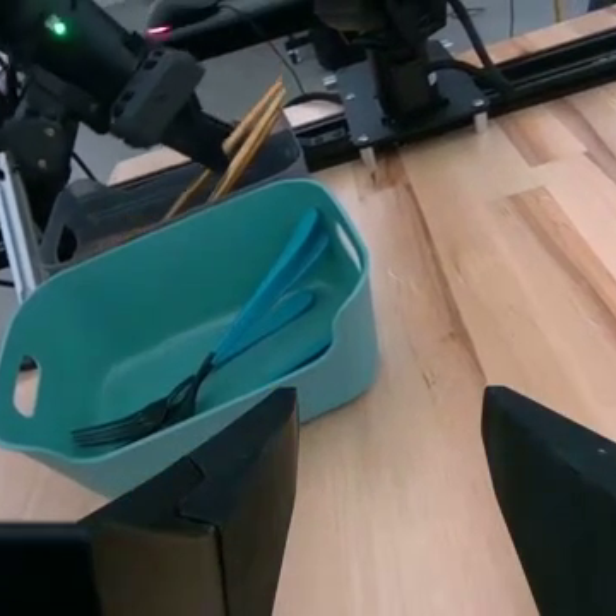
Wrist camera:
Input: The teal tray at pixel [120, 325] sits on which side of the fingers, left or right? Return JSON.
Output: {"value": "left"}
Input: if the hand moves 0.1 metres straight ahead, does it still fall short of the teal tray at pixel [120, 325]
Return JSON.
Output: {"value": true}
